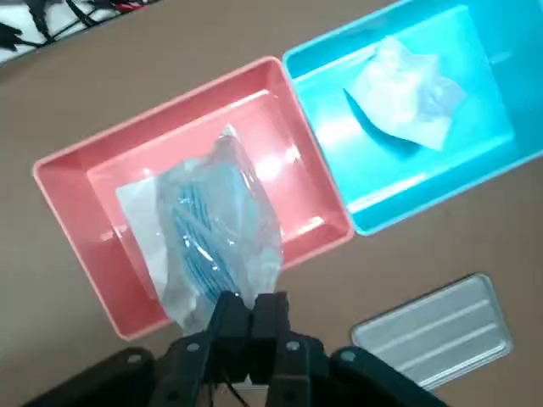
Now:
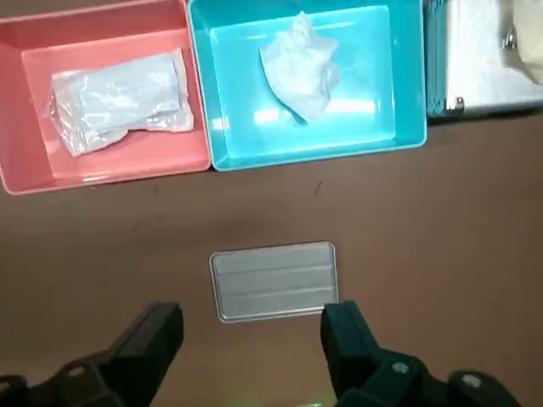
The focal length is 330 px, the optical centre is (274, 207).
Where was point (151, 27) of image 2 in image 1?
[226, 100]
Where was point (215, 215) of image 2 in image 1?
[345, 284]
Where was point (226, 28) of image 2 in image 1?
[305, 76]
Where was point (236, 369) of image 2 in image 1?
out of view
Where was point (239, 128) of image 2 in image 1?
[346, 179]
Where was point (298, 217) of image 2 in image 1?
[436, 256]
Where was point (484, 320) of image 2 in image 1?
out of view
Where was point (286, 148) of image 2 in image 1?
[403, 185]
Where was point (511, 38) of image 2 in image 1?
out of view
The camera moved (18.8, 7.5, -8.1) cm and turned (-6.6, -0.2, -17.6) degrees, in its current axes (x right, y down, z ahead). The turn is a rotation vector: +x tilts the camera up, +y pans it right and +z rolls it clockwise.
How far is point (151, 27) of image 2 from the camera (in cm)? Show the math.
In image 1: (226, 100)
Lens distortion: small
Corrected for the turn = (226, 100) rotated by (6.6, 0.2, 17.6) degrees = (267, 47)
Parallax in x = 267 − 151 = 116 px
Pixels from centre = 267 − 274 = -7 px
Depth = (focal length × move right − pixels from centre × move ahead) ÷ parallax = (330 × 18.8 − (-7) × (-8.1)) ÷ 116 = (6204 − 56.7) ÷ 116 = 6147.3 ÷ 116 = 53.0 cm
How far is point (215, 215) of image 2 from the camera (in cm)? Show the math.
In image 1: (345, 284)
Lens distortion: small
Corrected for the turn = (345, 284) rotated by (6.6, 0.2, 17.6) degrees = (324, 263)
Parallax in x = 324 − 215 = 109 px
Pixels from centre = 324 − 274 = 50 px
Depth = (focal length × move right − pixels from centre × move ahead) ÷ parallax = (330 × 18.8 − 50 × (-8.1)) ÷ 109 = (6204 − (-405)) ÷ 109 = 6609 ÷ 109 = 60.6 cm
